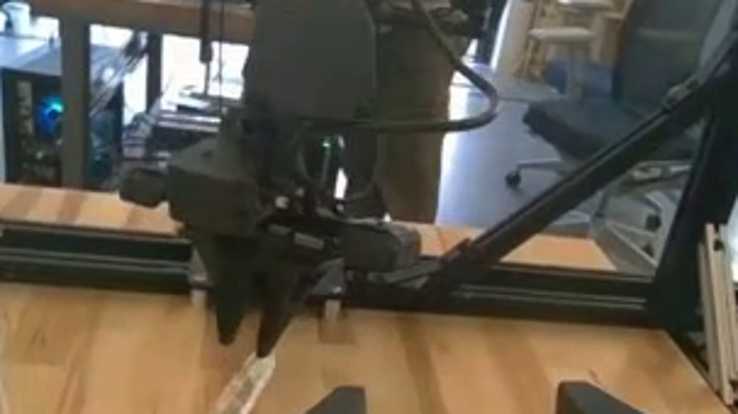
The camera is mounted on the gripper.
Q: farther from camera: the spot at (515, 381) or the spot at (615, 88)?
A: The farther one is the spot at (615, 88).
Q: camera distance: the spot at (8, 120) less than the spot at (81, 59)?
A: No
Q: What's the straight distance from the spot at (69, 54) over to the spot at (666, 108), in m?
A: I'd say 1.54 m.
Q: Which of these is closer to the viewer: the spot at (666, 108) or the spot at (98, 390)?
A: Looks like the spot at (98, 390).
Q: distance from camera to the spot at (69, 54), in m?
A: Maybe 1.84 m.
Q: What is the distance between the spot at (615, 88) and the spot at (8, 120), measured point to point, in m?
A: approx 1.96 m
